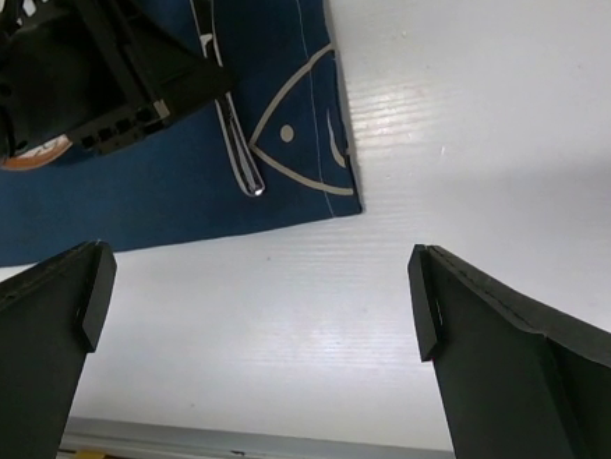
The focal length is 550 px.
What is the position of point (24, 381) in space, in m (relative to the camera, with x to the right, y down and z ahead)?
(-0.055, 0.029, 0.106)

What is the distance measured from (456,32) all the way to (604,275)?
0.163 meters

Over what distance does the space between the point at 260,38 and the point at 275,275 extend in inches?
6.53

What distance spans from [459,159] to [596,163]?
0.074m

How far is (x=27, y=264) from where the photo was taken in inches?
18.97

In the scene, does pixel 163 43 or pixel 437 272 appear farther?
pixel 163 43

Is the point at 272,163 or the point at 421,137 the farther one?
the point at 272,163

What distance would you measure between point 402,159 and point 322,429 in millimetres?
202

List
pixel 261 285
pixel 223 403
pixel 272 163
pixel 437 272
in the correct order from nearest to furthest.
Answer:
pixel 437 272 → pixel 272 163 → pixel 261 285 → pixel 223 403

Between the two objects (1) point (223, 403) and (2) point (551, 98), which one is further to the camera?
(1) point (223, 403)

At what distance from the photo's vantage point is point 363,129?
35.2 centimetres

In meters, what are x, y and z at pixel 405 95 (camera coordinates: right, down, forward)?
(0.062, -0.084, 0.339)

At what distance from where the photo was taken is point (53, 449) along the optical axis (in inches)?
4.75

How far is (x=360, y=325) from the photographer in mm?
379

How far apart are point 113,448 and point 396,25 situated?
422mm

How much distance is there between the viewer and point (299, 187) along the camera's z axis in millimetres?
372

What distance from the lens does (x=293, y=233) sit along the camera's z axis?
0.384 m

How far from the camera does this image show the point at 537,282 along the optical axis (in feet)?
1.092

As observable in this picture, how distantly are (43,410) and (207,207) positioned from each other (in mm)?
293

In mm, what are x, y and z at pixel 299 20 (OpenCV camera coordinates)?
(-4, -138, 351)

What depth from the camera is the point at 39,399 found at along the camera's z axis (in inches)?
4.43

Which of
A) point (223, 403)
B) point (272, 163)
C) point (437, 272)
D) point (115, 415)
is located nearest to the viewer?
point (437, 272)

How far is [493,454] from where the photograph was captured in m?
0.102
